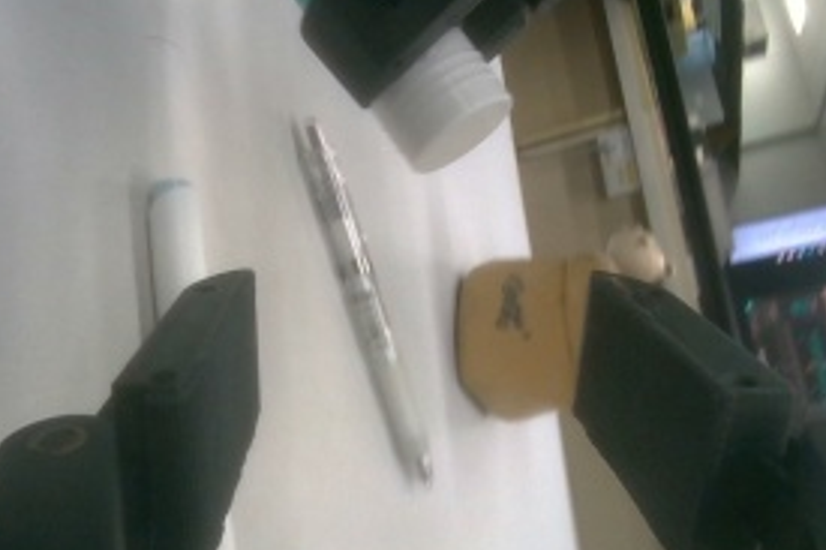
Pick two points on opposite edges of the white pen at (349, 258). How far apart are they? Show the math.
Real size ≈ 14.7 cm
Edge pixels: (305, 125), (424, 482)
Size in the image = √((424 - 305)² + (482 - 125)²) = 376 px
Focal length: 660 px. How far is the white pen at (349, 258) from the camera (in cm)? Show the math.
Depth = focal length × real size / size in the image = 660 × 14.7 / 376 = 25.8 cm
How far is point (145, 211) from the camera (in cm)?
16.5
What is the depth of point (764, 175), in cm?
344.0
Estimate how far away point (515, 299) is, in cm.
32.4
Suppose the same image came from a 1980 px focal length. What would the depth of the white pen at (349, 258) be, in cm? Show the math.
Depth = focal length × real size / size in the image = 1980 × 14.7 / 376 = 77.4 cm
